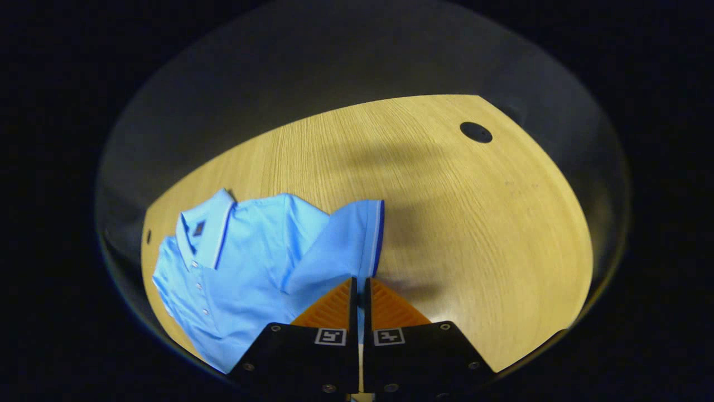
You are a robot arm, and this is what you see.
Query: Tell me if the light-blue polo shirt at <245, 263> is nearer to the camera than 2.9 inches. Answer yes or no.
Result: No
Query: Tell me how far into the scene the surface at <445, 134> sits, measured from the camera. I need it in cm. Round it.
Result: Approximately 21 centimetres
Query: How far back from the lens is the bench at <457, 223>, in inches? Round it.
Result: Approximately 6 inches
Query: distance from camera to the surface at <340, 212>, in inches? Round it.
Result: Approximately 7 inches
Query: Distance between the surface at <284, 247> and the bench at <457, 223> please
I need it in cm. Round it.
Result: Approximately 17 centimetres
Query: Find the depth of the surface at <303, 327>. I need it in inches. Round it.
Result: Approximately 3 inches
